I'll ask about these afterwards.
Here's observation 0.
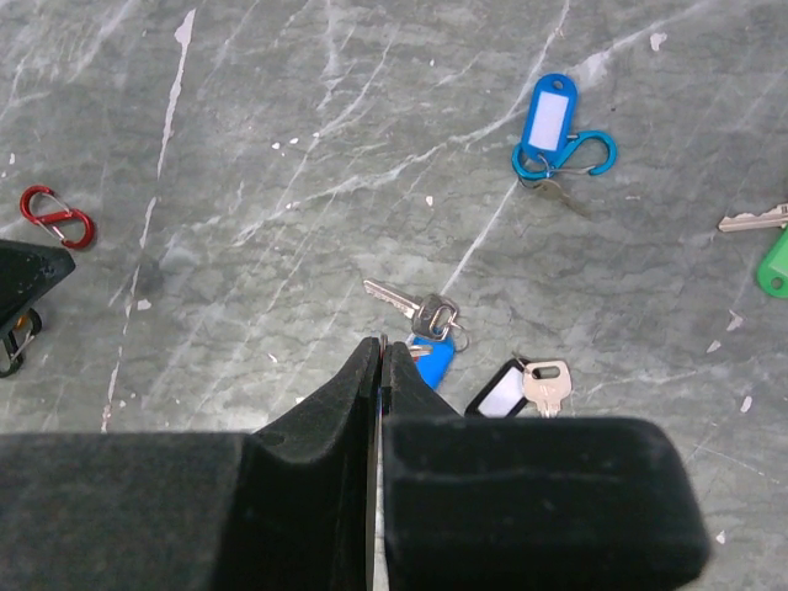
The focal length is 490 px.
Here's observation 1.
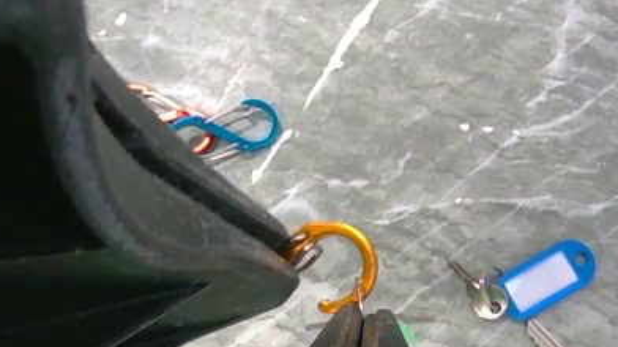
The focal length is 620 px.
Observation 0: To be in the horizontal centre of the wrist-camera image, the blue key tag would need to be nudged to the left.
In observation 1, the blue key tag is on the right.
